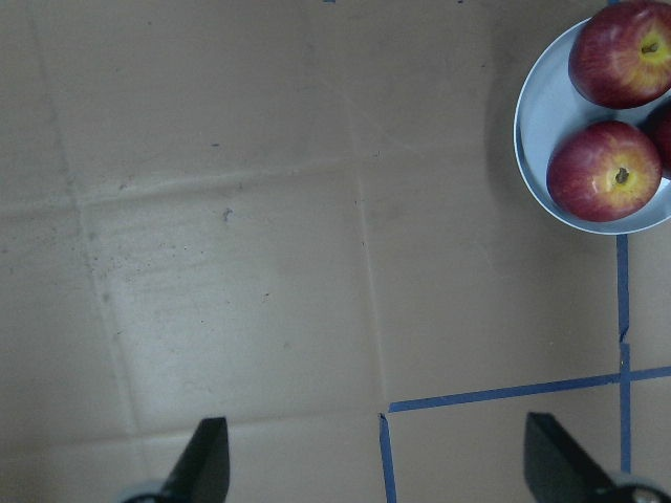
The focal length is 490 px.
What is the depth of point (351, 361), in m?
0.464
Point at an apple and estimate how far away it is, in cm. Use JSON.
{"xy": [604, 170], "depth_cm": 36.3}
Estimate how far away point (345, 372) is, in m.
0.466
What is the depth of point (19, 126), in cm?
42.3
